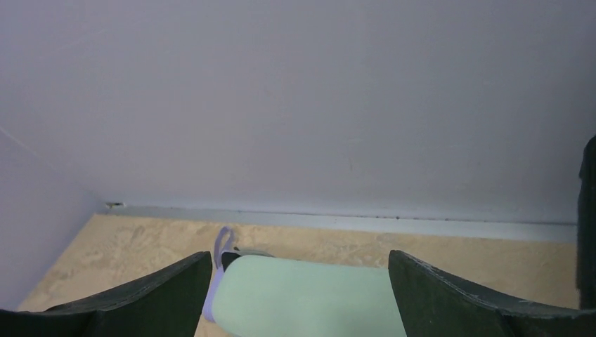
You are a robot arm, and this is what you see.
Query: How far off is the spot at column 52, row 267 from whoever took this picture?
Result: ~48.0 centimeters
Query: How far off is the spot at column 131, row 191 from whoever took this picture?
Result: ~48.5 centimeters
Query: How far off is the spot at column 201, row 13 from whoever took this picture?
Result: ~19.8 centimeters
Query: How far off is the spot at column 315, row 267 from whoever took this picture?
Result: ~23.3 centimeters
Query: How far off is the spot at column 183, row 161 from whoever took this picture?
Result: ~35.6 centimeters
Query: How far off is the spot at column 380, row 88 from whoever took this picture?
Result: ~19.8 centimeters
